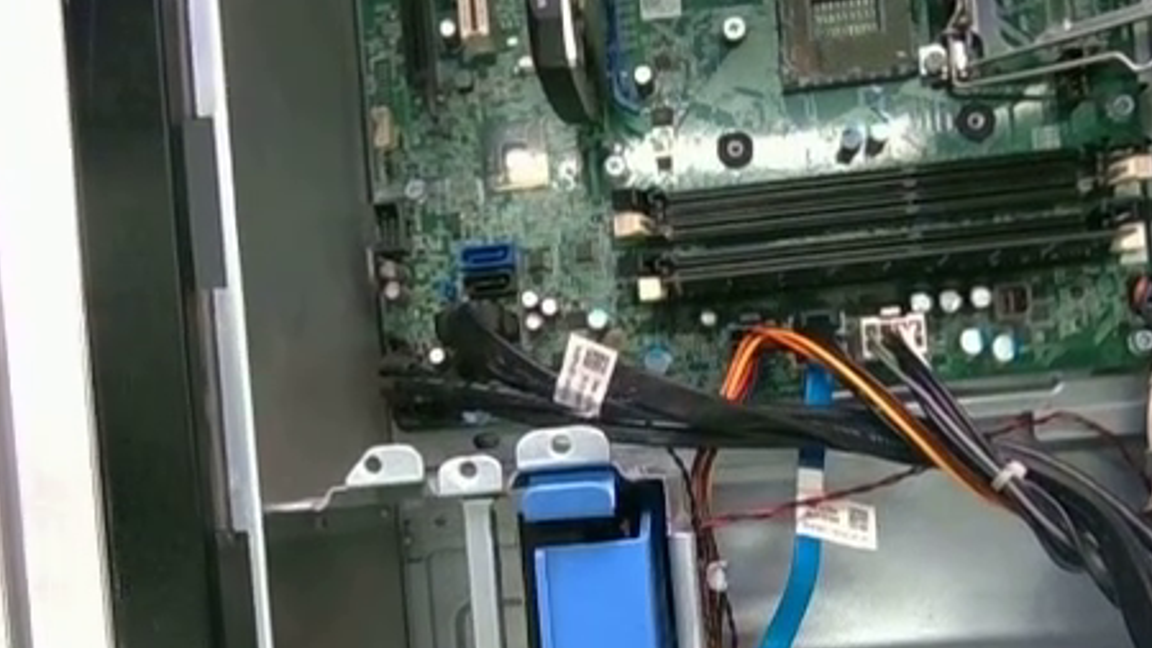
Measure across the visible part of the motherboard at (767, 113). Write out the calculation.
Physical span ≈ 24.7 cm
Opposite edges: (367, 113), (1145, 113)
Span in pixels = 1145 - 367 = 778 px
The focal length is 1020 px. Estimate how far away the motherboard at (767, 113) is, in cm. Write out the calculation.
Depth = focal length * physical span / span in pixels = 1020 * 24.7 / 778 = 32.4 cm
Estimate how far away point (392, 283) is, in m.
0.329
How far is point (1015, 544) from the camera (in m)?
0.334
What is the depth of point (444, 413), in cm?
33.0
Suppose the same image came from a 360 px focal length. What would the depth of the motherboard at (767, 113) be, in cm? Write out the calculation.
Depth = focal length * physical span / span in pixels = 360 * 24.7 / 778 = 11.4 cm
